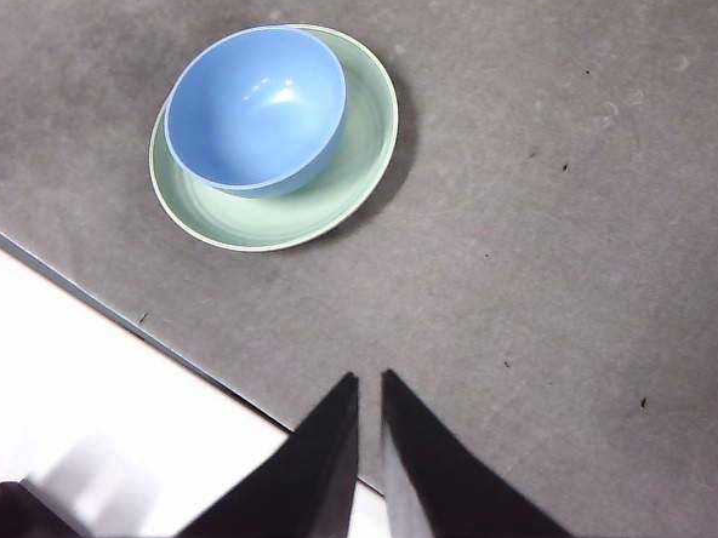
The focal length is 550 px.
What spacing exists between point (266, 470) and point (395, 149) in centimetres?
36.3

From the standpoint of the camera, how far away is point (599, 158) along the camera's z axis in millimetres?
386

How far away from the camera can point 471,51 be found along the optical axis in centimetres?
43.5

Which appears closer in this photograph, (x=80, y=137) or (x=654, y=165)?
(x=654, y=165)

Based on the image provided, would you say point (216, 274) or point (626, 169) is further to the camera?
point (216, 274)

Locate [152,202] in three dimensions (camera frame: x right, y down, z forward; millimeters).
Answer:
(-170, -55, 453)

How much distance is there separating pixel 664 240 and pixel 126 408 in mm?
387

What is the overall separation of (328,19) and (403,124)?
13.1cm

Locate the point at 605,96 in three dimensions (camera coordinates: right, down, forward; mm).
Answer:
(182, -128, 400)

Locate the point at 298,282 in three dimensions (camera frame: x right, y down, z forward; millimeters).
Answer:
(-44, 10, 402)

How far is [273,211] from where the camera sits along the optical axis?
0.42 meters

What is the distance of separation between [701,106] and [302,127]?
0.29m

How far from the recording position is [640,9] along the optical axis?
418mm

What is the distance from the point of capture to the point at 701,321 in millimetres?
340

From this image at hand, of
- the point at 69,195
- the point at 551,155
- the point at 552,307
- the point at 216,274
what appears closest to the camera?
the point at 552,307

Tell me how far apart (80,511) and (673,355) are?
1.316 feet

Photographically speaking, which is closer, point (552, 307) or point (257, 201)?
point (552, 307)

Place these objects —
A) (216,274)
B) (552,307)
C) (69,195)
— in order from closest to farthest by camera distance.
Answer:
(552,307), (216,274), (69,195)

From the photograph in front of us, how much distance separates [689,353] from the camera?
0.34 meters

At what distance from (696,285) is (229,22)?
435 millimetres

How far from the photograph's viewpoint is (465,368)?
14.10 inches

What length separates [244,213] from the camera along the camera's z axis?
1.400 ft

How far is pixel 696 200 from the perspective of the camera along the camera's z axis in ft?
1.19
